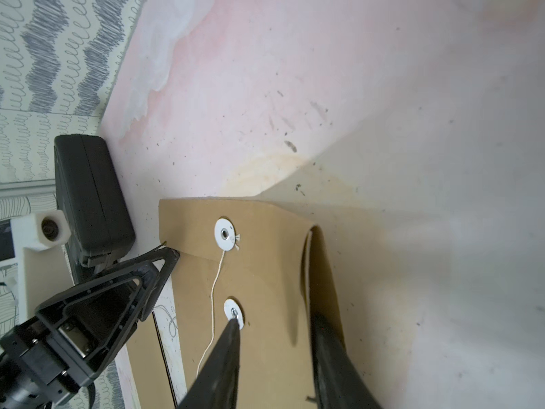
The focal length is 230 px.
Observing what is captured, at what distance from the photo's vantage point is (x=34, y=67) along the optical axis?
302 mm

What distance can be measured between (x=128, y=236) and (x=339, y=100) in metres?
0.348

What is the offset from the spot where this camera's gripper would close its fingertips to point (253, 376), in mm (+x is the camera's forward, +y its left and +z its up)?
(72, 14, -67)

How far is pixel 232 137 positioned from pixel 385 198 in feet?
0.351

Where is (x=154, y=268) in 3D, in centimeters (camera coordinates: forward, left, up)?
(18.8, 9.6, -4.8)

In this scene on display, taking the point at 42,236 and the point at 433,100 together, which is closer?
the point at 433,100

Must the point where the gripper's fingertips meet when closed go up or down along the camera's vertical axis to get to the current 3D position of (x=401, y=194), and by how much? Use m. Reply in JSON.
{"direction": "up", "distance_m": 0.053}

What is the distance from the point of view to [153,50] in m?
0.221

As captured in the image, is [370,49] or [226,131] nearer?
[370,49]

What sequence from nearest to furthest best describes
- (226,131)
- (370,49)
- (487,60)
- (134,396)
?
(487,60)
(370,49)
(226,131)
(134,396)

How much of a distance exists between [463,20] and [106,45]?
39.0 centimetres

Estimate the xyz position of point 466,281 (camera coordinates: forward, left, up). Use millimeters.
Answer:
(84, -71, -26)

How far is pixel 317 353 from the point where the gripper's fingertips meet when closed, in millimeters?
21

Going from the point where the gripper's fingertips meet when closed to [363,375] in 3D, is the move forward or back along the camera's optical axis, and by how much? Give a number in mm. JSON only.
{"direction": "forward", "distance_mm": 22}

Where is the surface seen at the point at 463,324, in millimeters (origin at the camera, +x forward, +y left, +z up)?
(86, -71, -42)

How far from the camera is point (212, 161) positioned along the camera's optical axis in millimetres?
180

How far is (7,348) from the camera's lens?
16.1 centimetres

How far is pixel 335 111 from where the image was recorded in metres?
0.107

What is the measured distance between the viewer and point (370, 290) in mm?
108

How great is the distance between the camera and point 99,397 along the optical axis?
2.170ft

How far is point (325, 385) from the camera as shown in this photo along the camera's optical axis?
0.075m

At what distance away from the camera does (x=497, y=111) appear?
0.234ft

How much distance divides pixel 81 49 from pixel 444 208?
16.69 inches

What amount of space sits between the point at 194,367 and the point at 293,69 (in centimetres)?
28.4

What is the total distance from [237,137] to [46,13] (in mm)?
281

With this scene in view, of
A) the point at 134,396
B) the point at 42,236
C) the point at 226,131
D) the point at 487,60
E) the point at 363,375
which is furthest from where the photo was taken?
the point at 134,396

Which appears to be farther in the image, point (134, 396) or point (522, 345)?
point (134, 396)
